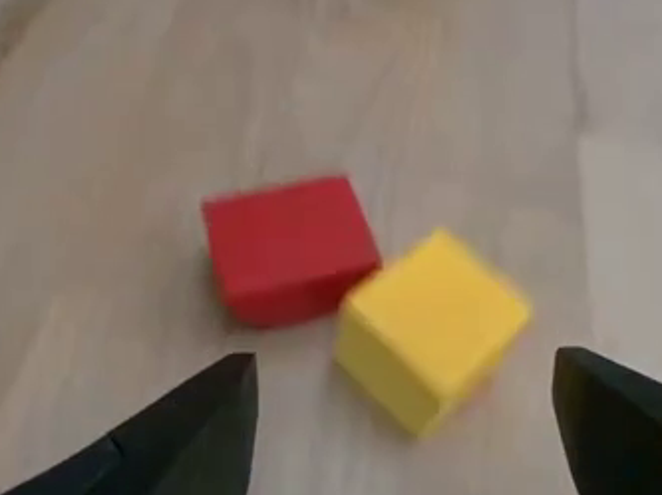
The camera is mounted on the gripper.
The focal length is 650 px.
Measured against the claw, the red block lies left.
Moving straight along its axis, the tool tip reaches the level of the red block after 47 millimetres.
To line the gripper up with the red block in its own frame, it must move 7 millimetres up.
